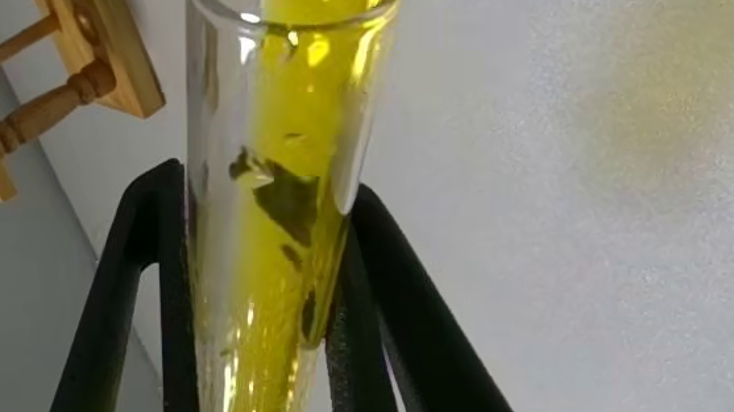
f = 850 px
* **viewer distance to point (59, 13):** 14 inches
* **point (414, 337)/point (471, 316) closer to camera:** Point (414, 337)
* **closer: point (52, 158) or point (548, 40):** Point (548, 40)
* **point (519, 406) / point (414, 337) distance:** 8 inches
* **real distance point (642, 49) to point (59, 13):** 10 inches
